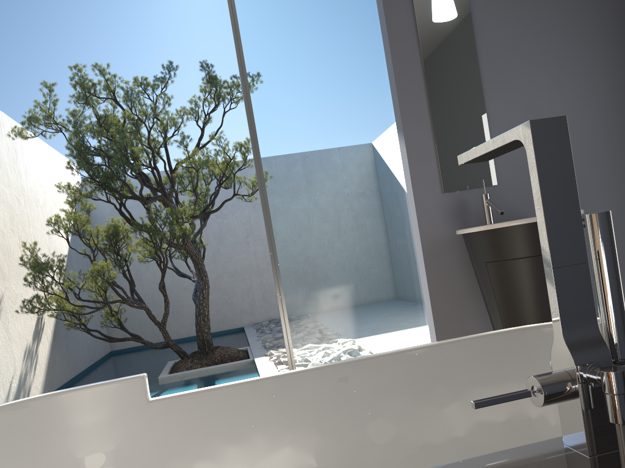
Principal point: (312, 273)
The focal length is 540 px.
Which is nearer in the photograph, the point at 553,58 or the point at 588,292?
the point at 588,292

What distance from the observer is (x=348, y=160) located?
3295 millimetres

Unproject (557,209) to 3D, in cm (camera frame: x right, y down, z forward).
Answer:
(32, -8, 70)

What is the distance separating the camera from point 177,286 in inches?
348

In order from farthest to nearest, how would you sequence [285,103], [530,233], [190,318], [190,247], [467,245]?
[190,318] > [190,247] > [285,103] > [467,245] > [530,233]

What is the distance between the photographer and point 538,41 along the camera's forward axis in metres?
3.37

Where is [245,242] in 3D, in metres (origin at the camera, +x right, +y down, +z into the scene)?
(-1.12, -0.52, 9.02)

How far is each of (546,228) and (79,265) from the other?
7802 mm

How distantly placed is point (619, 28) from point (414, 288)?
2135 mm

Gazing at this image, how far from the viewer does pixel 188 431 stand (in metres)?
1.50

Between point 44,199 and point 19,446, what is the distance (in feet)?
19.4

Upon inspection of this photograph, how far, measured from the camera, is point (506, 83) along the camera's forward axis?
3.34 m

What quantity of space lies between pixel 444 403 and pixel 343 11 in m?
2.61

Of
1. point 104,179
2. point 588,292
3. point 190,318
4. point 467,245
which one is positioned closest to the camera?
point 588,292

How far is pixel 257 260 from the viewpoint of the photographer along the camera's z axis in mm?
9053

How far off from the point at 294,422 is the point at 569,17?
323 cm

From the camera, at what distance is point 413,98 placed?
3.24 metres

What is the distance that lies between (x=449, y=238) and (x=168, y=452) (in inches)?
90.0

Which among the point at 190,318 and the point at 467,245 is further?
the point at 190,318

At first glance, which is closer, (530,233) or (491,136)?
(530,233)

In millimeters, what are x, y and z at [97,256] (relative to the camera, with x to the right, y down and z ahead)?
(-3446, -261, 8647)

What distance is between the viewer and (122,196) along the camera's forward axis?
5.26 m

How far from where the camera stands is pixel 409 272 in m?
3.36
